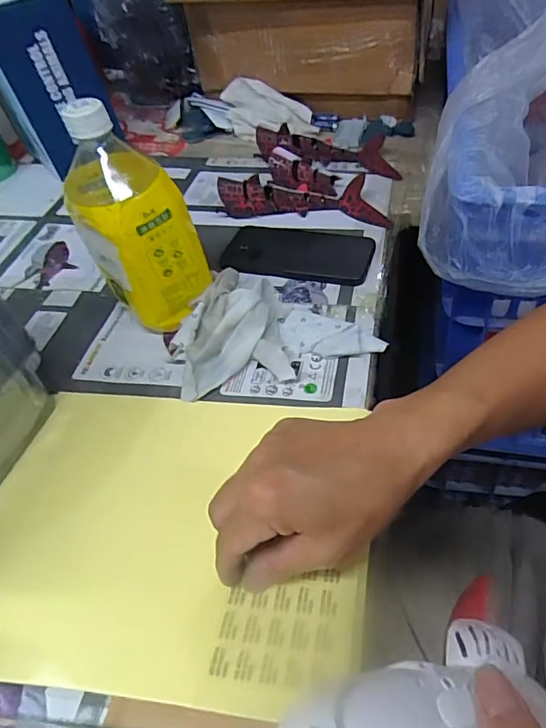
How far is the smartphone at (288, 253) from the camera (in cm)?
55.6
